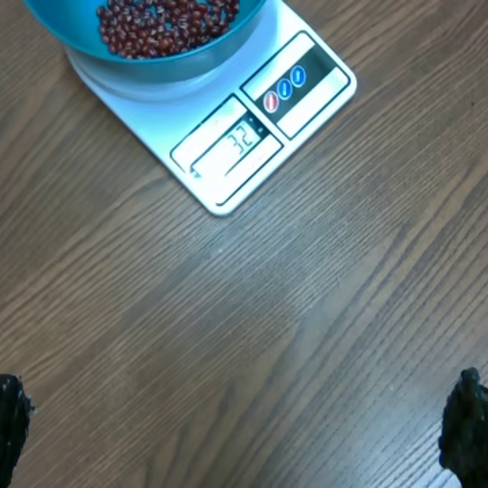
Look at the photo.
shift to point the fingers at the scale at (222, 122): left 14mm; up 9mm
